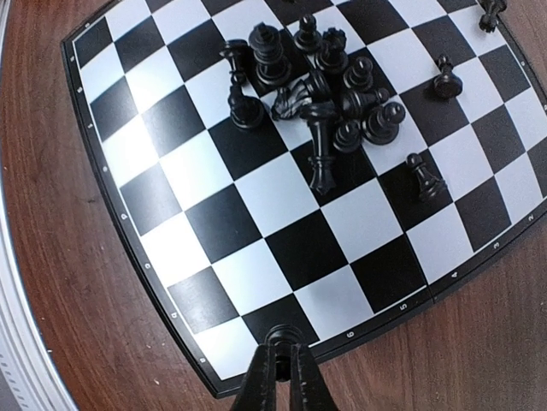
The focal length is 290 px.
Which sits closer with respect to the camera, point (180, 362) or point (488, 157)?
point (488, 157)

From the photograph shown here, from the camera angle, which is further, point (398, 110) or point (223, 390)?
point (223, 390)

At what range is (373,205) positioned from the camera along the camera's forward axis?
0.451 ft

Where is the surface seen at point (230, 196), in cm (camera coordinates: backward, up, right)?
(-14.5, 0.3, -2.4)

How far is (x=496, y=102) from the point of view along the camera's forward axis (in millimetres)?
128

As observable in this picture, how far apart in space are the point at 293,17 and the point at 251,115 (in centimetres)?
6.5

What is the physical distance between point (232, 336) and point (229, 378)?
0.098 feet

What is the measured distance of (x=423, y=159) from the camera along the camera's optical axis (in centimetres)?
13.4

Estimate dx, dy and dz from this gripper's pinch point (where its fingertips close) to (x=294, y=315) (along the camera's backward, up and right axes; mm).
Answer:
(-51, -3, 7)

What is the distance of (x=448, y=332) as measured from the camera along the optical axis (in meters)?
0.150

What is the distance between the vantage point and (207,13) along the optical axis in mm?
144

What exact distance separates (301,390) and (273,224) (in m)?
0.087

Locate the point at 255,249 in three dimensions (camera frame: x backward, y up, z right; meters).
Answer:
(-0.144, -0.023, -0.011)

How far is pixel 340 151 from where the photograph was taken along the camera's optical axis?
0.439 ft

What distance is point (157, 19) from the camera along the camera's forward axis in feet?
0.485

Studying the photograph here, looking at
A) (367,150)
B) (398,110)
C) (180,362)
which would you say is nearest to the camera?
(398,110)

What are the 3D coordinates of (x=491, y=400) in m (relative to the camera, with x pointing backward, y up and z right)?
(-0.145, -0.152, 0.165)

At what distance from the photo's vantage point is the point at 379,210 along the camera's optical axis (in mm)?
137

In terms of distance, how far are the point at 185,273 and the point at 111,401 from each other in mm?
159

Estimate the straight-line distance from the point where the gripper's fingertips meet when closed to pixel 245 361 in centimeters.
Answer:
6.7

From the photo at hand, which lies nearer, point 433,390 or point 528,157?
point 528,157

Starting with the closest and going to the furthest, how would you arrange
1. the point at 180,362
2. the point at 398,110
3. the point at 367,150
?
the point at 398,110 → the point at 367,150 → the point at 180,362

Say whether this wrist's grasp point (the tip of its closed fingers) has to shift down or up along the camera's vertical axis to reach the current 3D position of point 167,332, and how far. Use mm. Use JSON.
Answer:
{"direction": "down", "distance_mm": 30}

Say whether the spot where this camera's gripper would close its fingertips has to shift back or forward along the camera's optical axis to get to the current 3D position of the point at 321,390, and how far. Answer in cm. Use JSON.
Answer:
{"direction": "back", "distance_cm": 2.8}

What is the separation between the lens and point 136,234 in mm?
151

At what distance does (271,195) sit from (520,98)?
6.42 inches

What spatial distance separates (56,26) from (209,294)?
0.268 m
